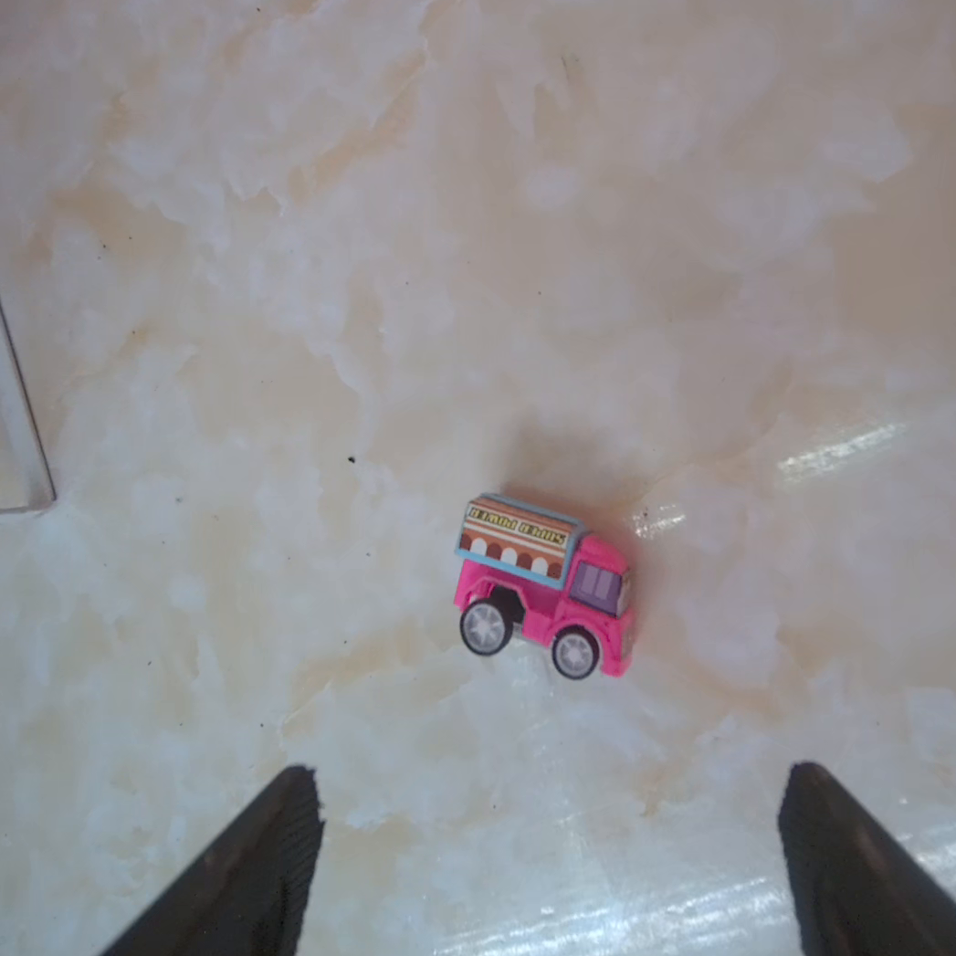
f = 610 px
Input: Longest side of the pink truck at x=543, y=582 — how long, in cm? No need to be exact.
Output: 4 cm
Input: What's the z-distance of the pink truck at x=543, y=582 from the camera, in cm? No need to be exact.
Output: 15 cm
